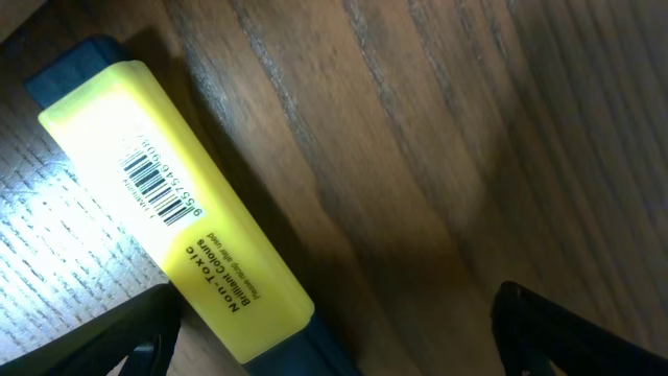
To bring the jaws onto the highlighter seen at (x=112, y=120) vertically in the wrist view, the gripper should travel 54 mm up.
The arm's lateral step to align the jaws with the highlighter is 47 mm to the left.
